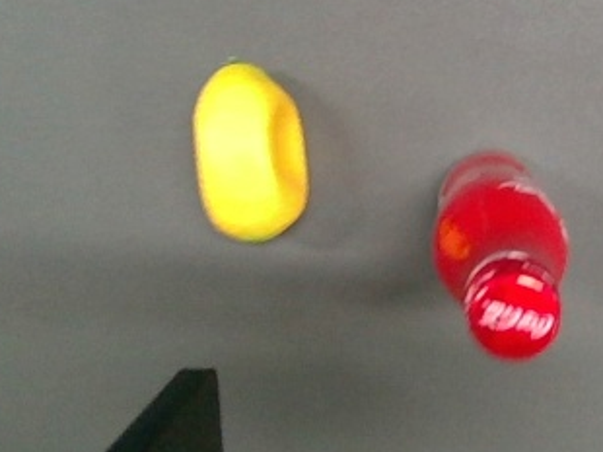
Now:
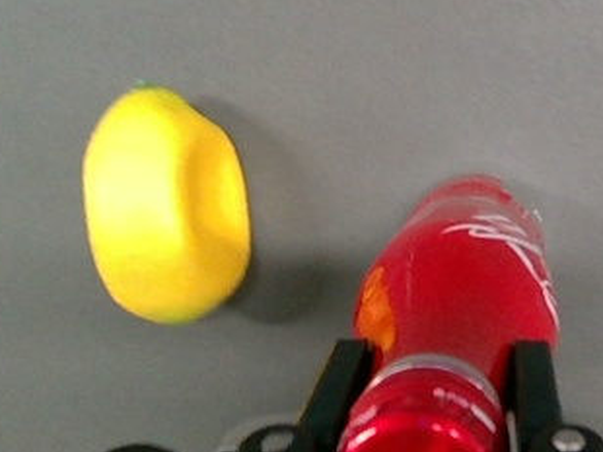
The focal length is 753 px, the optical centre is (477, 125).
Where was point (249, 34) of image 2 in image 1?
[312, 26]
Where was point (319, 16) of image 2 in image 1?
[367, 15]
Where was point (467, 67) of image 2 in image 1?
[478, 60]
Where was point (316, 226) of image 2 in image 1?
[356, 176]
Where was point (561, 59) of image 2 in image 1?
[548, 58]
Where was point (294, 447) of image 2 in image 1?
on the gripper
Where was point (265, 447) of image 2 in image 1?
on the gripper
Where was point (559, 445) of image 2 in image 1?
on the gripper
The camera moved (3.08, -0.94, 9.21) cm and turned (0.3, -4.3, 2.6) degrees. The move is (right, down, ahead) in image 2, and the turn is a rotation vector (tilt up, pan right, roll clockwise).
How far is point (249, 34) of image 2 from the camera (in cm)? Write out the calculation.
Match in image 1: (312, 26)
Lens distortion: small
With the camera's turn undone = (312, 26) rotated by (-0.3, 4.3, -2.6) degrees = (366, 38)
Shift in x = 366 - 249 = 117 px
Pixels from centre = 366 - 477 = -111 px
Depth = (focal length * move right - pixels from centre * move ahead) / shift = (753 * 3.08 - (-111) * 9.21) / 117 = (2319.24 - (-1022.31)) / 117 = 3341.55 / 117 = 28.6 cm
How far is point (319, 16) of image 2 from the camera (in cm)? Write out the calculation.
Match in image 1: (367, 15)
Lens distortion: small
With the camera's turn undone = (367, 15) rotated by (-0.3, 4.3, -2.6) degrees = (420, 24)
Shift in x = 420 - 319 = 101 px
Pixels from centre = 420 - 477 = -57 px
Depth = (focal length * move right - pixels from centre * move ahead) / shift = (753 * 3.08 - (-57) * 9.21) / 101 = (2319.24 - (-524.97)) / 101 = 2844.21 / 101 = 28.2 cm
